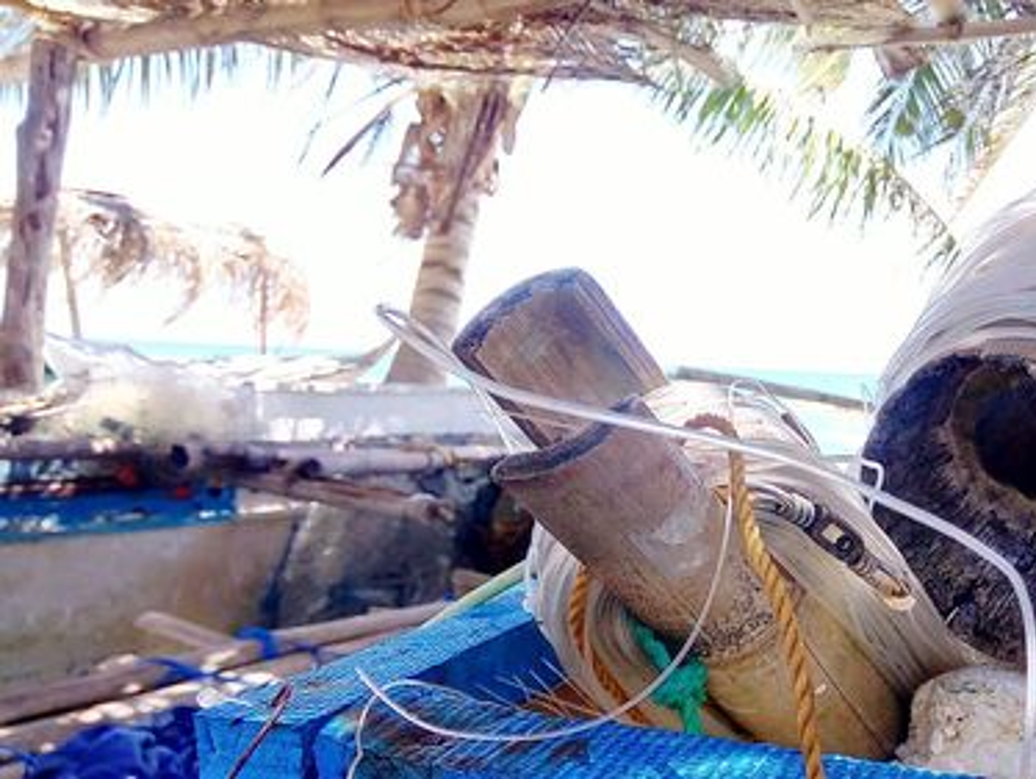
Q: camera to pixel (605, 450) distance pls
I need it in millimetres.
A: 789
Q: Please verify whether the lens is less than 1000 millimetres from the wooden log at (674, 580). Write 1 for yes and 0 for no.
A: 1
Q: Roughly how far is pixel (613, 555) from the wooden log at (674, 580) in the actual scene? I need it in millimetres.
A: 33
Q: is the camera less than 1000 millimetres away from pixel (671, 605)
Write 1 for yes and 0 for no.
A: 1
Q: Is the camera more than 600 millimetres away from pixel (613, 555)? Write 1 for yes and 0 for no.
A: 1
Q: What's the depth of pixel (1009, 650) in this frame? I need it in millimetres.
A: 940
